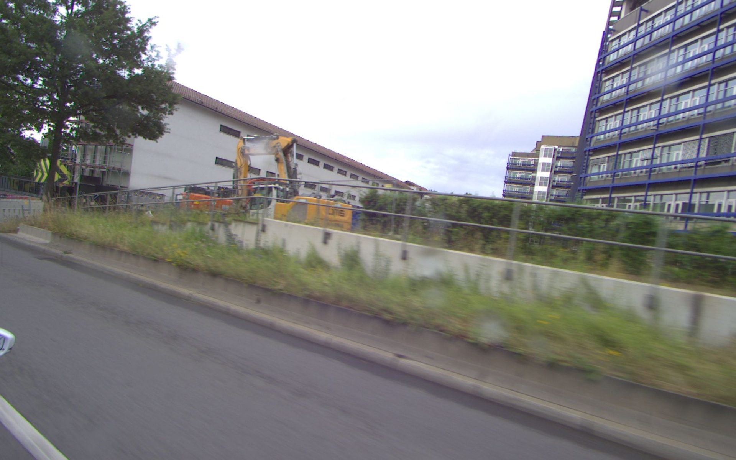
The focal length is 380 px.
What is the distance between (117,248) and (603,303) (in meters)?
10.6

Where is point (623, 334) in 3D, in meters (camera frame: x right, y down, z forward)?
(3.16, 1.13, 4.72)

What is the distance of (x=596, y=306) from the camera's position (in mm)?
5780

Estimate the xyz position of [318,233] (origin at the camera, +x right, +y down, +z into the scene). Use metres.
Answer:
(-1.18, -0.15, 8.69)

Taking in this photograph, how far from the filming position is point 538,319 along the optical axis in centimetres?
480

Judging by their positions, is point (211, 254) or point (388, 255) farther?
point (211, 254)

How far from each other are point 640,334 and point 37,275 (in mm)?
10300

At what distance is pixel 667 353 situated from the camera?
461 cm

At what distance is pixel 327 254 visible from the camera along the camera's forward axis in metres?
8.53

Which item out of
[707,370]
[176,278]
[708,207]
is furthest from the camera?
[708,207]

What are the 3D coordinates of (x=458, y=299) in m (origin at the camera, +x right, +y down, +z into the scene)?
(1.42, 0.91, 6.05)

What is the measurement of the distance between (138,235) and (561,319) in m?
9.56

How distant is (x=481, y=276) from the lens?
21.9 feet

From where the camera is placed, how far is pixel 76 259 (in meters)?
9.50

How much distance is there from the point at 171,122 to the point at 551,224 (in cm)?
3504

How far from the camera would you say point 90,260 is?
946 cm

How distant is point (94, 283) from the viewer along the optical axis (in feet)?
24.0

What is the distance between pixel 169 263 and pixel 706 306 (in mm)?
9431

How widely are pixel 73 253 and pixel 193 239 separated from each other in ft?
10.9

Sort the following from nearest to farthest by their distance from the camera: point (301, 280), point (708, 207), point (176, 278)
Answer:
point (301, 280), point (176, 278), point (708, 207)

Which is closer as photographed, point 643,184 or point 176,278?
point 176,278

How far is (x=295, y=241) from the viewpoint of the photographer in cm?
903

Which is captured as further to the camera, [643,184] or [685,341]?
[643,184]
